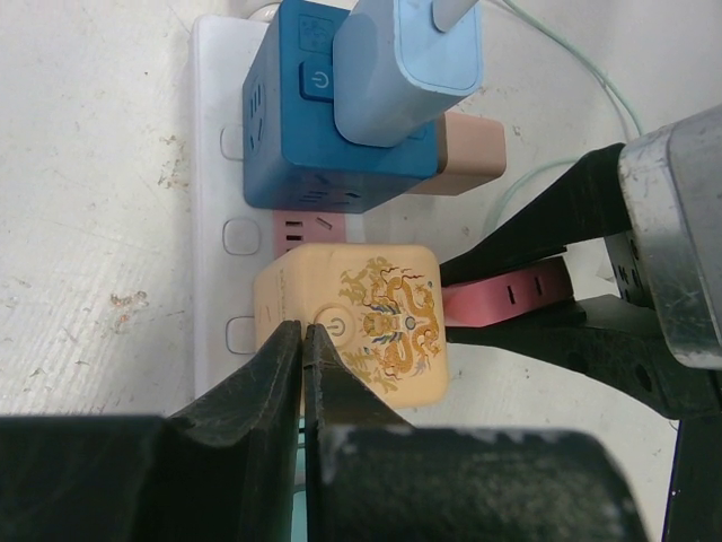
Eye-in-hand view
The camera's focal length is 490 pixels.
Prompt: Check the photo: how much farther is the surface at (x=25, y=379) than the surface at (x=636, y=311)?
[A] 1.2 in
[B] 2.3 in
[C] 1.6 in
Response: A

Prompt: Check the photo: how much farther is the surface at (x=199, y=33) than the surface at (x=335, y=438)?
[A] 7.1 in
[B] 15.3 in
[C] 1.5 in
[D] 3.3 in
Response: A

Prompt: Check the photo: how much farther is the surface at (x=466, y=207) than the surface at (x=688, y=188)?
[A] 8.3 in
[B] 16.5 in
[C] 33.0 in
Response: A

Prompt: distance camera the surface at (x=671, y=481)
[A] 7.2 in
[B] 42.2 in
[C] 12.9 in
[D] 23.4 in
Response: C

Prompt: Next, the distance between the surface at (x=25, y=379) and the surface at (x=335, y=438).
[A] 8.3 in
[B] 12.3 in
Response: A

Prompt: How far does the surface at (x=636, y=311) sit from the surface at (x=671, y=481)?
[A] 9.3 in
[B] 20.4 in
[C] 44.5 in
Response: A

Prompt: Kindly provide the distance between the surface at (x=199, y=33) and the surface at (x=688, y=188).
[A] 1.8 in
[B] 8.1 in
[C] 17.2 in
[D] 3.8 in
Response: B

